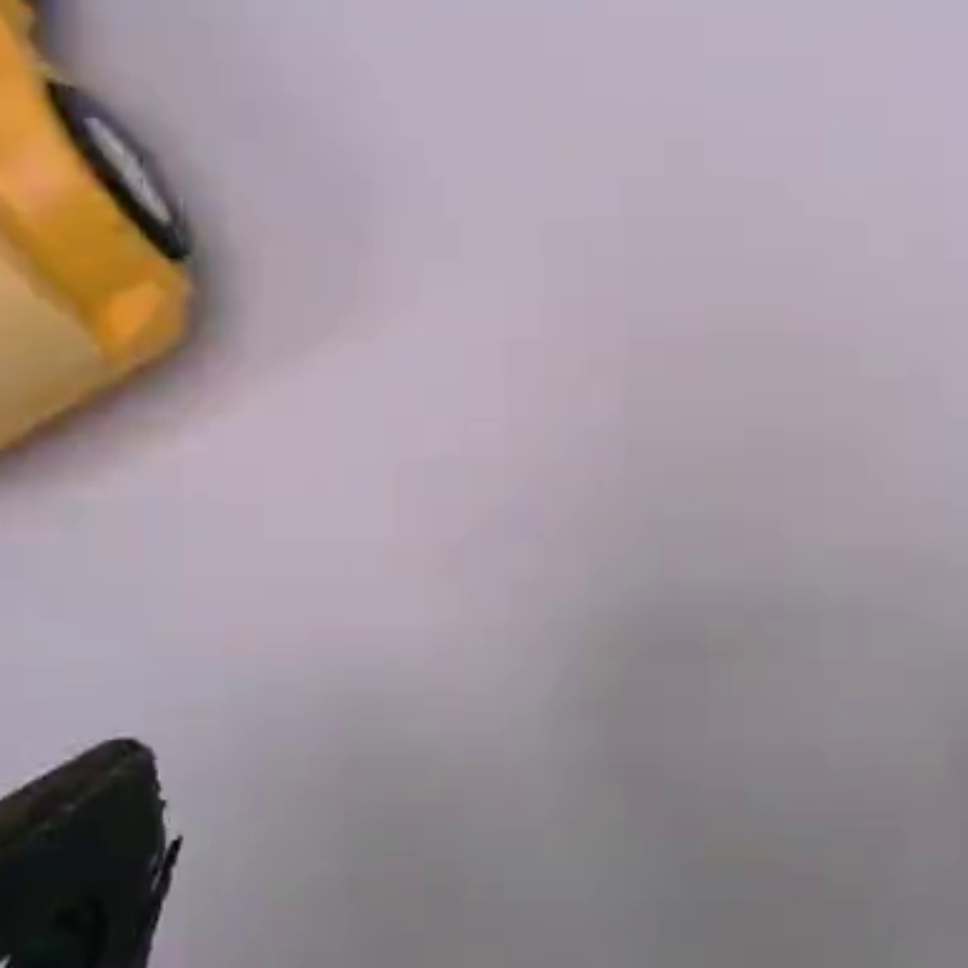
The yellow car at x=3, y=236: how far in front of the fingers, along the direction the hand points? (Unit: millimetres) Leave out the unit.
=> 42
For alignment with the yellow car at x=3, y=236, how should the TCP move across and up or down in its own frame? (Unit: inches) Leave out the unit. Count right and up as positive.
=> -2.9, 1.7
